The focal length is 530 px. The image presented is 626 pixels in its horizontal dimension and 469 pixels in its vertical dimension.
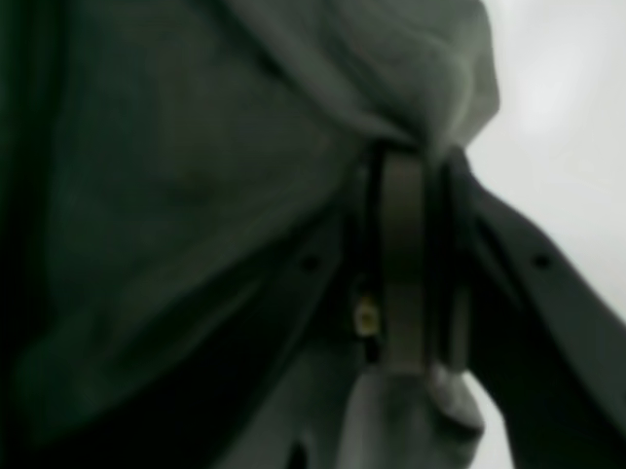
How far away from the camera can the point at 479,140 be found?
0.405 ft

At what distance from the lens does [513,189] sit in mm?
121

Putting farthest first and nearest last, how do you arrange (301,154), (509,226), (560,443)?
(301,154) → (509,226) → (560,443)

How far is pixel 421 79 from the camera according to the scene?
10.9 centimetres

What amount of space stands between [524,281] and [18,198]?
0.12 meters

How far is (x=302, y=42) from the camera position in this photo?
0.390 feet

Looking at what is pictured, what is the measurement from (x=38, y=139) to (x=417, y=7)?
93mm

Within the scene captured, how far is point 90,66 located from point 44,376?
0.07 m

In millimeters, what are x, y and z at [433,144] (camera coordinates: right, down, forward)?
(25, -18, 106)

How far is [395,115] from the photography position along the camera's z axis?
0.11 m

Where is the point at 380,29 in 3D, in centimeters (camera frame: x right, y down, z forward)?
(1.5, -4.4, 11.3)

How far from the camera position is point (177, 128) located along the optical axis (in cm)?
13.1

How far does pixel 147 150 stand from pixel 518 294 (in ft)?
0.31

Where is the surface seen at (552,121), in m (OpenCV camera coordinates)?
(0.057, -0.027, 0.118)

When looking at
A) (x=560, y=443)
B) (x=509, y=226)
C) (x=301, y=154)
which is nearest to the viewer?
(x=560, y=443)

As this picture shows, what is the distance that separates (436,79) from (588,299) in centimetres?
5.8

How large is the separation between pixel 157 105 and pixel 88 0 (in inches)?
1.16

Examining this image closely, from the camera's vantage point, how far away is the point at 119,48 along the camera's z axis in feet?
0.44

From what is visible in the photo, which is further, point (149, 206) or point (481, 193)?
point (149, 206)

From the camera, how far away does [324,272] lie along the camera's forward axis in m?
0.09

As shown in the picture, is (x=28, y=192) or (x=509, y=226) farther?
(x=28, y=192)

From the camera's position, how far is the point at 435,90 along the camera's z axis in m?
0.11
